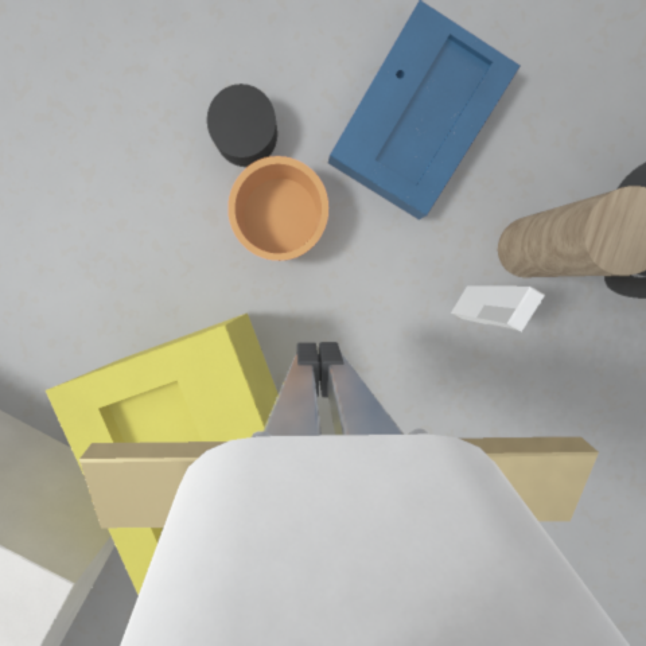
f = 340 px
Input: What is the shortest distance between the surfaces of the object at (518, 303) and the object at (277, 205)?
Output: approx. 92 millimetres
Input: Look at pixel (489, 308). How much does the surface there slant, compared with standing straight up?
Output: approx. 0 degrees
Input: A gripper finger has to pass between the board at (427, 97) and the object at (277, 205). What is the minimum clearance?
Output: approx. 15 millimetres
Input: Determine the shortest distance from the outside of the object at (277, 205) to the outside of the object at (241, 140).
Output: approx. 6 millimetres
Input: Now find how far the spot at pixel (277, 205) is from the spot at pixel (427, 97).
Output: approx. 100 millimetres
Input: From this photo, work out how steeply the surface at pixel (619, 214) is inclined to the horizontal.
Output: approx. 0 degrees
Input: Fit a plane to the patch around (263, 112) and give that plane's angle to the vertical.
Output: approx. 90 degrees
